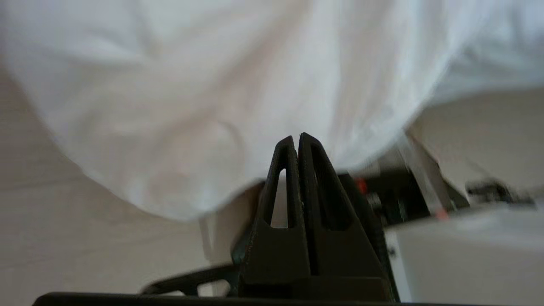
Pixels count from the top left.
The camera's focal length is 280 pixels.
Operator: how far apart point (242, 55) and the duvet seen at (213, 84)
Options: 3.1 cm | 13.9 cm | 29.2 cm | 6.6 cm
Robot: 3.1 cm
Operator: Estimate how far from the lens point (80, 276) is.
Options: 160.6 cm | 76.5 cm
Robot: 76.5 cm
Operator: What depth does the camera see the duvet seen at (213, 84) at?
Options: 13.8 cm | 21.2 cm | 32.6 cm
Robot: 21.2 cm
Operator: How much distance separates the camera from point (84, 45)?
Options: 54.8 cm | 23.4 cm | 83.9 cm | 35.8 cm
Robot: 23.4 cm
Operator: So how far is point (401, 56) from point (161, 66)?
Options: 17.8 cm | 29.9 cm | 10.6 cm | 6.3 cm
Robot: 17.8 cm
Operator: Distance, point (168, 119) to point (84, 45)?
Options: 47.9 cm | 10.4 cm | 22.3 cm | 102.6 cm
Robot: 10.4 cm
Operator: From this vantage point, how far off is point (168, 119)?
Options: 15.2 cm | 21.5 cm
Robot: 21.5 cm
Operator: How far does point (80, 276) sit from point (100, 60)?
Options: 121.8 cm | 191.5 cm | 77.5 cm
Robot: 77.5 cm
